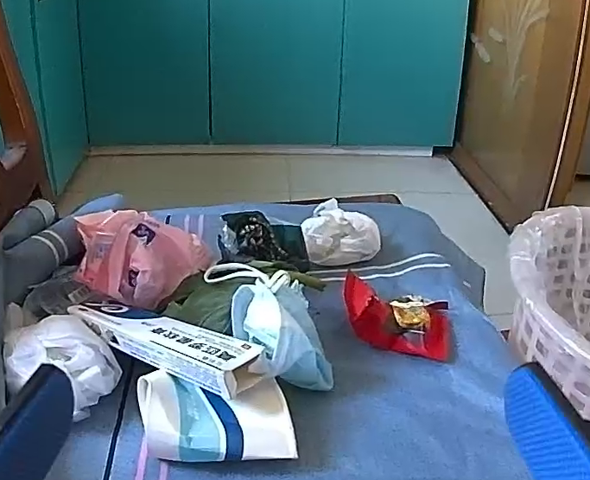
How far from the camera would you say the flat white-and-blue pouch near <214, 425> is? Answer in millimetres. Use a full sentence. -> The flat white-and-blue pouch near <214, 425> appears at a camera distance of 286 millimetres.
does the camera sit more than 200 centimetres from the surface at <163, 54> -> No.
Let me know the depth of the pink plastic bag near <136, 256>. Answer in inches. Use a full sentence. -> From the lens, the pink plastic bag near <136, 256> is about 14.3 inches away.
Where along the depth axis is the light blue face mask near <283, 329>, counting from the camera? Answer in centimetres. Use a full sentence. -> The distance between the lens and the light blue face mask near <283, 329> is 31.5 centimetres.
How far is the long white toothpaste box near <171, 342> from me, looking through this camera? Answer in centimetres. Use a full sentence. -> The camera is separated from the long white toothpaste box near <171, 342> by 30.9 centimetres.
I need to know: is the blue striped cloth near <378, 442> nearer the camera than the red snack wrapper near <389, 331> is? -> Yes.
